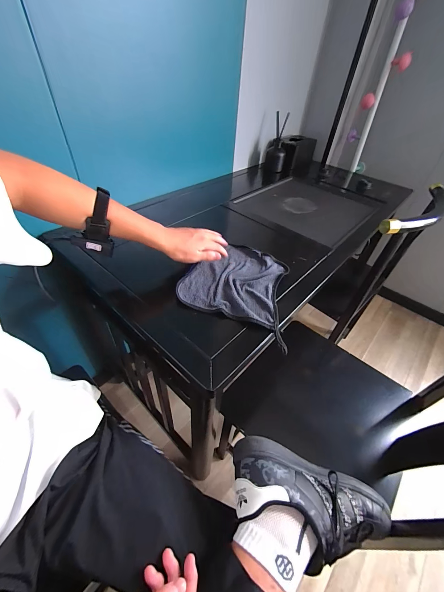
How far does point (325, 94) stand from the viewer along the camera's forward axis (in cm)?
111.7

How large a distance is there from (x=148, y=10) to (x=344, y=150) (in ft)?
3.174

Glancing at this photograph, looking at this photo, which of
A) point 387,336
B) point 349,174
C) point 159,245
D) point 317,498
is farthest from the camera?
point 387,336

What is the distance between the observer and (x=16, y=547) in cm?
29.6

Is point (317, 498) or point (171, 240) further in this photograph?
point (171, 240)

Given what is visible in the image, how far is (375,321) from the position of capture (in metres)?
1.418

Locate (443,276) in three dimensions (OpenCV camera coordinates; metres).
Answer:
(1.219, -0.109, 1.383)

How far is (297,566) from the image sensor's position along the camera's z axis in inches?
11.92

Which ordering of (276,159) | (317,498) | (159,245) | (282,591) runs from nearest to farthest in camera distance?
(282,591) → (317,498) → (159,245) → (276,159)

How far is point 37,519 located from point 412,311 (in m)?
1.783

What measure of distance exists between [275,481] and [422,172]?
1.812 m

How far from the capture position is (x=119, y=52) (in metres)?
0.849

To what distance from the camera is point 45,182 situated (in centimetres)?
35.7

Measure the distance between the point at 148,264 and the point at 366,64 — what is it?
125.9cm

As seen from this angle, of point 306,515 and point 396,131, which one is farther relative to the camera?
point 396,131

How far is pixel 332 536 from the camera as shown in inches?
13.27

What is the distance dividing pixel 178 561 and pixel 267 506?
12.5 centimetres

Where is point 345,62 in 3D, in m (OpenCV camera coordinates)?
(0.495, -0.936, 1.011)

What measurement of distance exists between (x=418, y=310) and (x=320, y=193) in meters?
1.015

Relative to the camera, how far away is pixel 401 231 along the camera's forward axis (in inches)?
24.59

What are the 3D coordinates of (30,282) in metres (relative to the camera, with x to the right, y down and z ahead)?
(-0.417, -0.030, 0.548)

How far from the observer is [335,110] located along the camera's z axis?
45.83 inches

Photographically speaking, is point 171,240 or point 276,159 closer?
point 171,240
